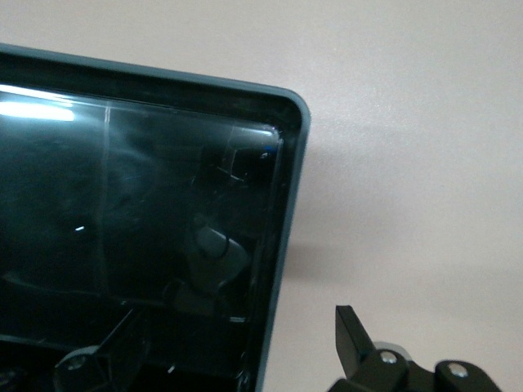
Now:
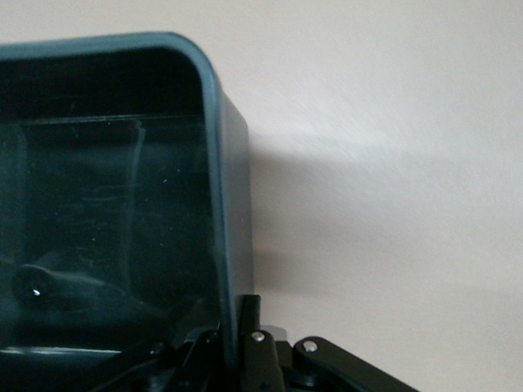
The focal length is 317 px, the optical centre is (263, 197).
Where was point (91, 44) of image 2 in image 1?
moved
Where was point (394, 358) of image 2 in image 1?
[394, 299]
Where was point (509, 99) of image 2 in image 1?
[491, 43]
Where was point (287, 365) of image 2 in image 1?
on the gripper
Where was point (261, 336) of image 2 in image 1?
on the gripper
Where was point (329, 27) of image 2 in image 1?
out of view
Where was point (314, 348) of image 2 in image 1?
on the gripper
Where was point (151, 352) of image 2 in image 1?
on the gripper
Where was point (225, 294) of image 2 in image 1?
on the gripper
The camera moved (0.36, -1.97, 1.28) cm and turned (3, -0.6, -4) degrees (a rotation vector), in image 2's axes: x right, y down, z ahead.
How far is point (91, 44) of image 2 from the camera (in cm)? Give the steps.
Same point in image 1: it moved, so can't triangulate
Depth ~ 8.8 cm
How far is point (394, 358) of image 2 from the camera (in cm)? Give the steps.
Same point in image 1: (394, 299)
Lens distortion: small
With the camera's turn undone = (394, 299) rotated by (-3, 0.6, 4) degrees = (392, 327)
Parallax in y = 327 - 358 = -31 px
Pixels from centre = 327 - 197 = 130 px
Depth = (focal length * move down - pixels from centre * move ahead) / parallax = (317 * (-1.97) - 130 * 1.28) / (-31) = (-624.49 - 166.4) / (-31) = -790.89 / (-31) = 25.5 cm
